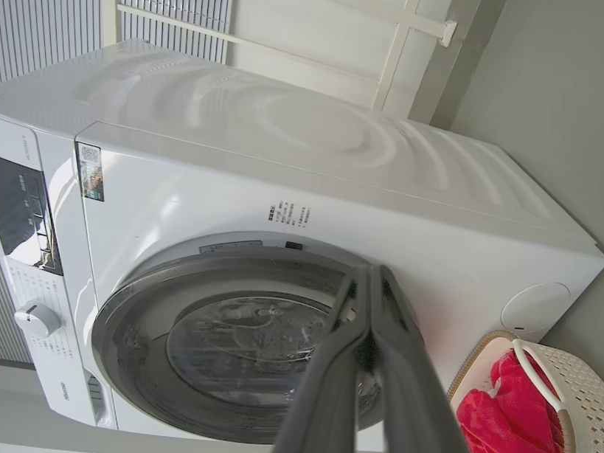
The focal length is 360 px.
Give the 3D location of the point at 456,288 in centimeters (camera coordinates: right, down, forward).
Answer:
(21.8, 8.8, 48.4)

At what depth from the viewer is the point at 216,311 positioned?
515 mm

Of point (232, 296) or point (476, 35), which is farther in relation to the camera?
point (476, 35)

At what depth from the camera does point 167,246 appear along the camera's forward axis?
0.473 meters

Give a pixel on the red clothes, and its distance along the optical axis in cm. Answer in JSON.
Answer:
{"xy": [507, 423], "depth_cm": 44.5}

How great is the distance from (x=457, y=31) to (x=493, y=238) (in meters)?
0.866

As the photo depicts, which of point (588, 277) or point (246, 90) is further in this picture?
point (246, 90)

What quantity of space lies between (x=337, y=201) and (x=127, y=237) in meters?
0.253

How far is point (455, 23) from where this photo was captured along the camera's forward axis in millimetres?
1041

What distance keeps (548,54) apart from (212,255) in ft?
2.546

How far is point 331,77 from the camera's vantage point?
1.297 m

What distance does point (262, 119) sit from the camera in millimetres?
583

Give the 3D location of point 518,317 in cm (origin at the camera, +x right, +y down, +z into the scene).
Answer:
(33.4, 14.1, 51.0)

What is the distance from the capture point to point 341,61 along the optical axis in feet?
4.156

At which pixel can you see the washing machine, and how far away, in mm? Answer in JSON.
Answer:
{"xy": [358, 174], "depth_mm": 497}

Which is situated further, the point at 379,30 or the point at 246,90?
the point at 379,30

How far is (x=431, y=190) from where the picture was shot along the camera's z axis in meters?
0.502

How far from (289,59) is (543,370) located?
115.4 centimetres

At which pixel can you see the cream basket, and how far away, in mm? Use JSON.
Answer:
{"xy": [595, 409], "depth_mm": 362}

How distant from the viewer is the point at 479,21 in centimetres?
98.6
